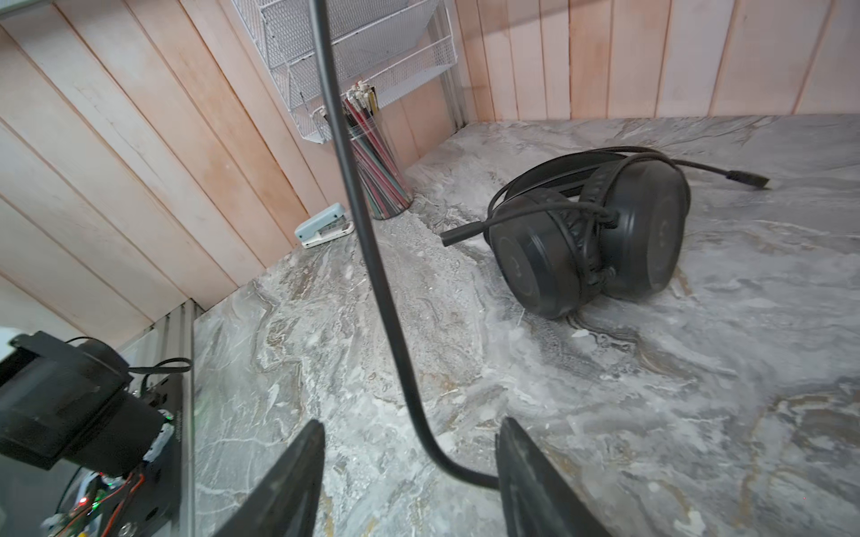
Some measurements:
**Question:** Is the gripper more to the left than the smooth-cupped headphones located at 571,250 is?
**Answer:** Yep.

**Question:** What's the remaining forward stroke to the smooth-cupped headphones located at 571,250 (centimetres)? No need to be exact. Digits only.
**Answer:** 13

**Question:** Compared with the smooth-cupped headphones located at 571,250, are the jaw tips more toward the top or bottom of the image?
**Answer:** Bottom.

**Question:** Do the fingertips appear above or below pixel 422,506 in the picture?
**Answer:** Above.

